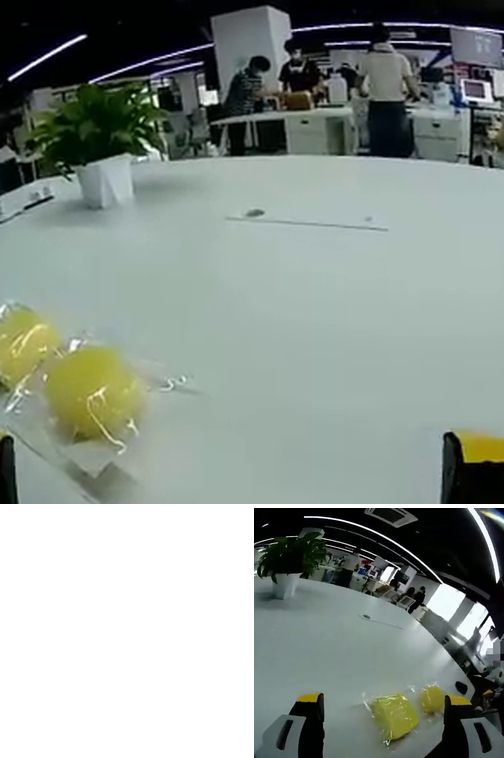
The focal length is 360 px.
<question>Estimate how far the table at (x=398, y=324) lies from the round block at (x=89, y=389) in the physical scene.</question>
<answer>Approx. 0.289 m.</answer>
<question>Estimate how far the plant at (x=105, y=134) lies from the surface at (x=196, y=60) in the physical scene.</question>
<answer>Approx. 5.746 m.</answer>
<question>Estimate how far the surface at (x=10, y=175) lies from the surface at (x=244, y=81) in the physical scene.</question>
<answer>Approx. 3.905 m.</answer>
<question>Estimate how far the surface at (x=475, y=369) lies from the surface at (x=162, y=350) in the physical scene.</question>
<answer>Approx. 0.300 m.</answer>
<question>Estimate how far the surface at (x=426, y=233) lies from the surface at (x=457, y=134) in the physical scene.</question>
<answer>Approx. 2.704 m.</answer>
